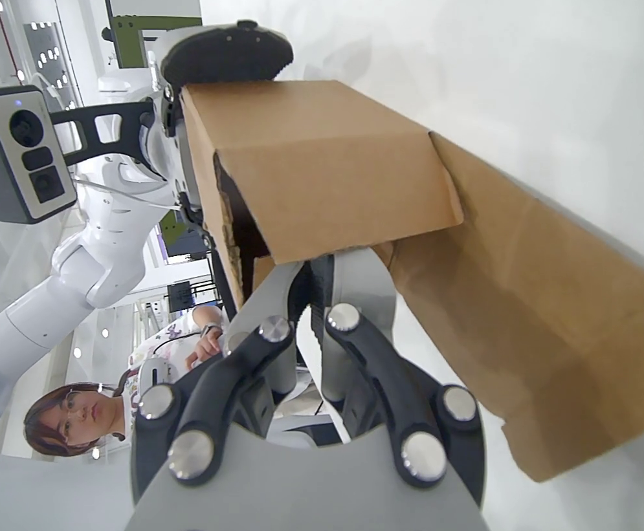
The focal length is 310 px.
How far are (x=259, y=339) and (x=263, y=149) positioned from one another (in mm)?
55

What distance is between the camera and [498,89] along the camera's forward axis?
3.11 inches

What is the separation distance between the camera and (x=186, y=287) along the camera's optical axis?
4720 mm

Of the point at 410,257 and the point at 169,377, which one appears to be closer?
the point at 410,257

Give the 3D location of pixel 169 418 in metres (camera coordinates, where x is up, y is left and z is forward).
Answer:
(-0.032, 0.032, 0.067)

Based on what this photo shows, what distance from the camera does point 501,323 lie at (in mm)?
102

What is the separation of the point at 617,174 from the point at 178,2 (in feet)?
5.192

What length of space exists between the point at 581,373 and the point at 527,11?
0.310 ft

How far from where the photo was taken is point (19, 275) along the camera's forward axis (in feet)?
13.706

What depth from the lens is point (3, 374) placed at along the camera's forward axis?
0.454 metres

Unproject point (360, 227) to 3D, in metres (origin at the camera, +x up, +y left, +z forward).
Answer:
(0.013, -0.012, 0.097)

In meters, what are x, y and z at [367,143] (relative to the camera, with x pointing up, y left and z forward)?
(0.042, -0.015, 0.101)

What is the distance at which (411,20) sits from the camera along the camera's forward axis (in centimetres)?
9.8

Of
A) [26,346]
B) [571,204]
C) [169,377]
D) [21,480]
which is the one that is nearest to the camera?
[571,204]

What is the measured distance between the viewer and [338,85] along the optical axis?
0.473 ft

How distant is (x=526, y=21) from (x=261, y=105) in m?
0.089

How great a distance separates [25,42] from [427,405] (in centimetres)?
674.7

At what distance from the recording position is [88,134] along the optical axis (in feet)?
0.643

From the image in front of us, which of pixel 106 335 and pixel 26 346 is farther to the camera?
pixel 106 335

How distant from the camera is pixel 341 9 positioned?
0.438 feet

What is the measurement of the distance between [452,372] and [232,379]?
103mm

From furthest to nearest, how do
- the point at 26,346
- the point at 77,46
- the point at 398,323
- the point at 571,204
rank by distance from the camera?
the point at 77,46, the point at 26,346, the point at 398,323, the point at 571,204

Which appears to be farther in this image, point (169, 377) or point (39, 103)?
point (169, 377)
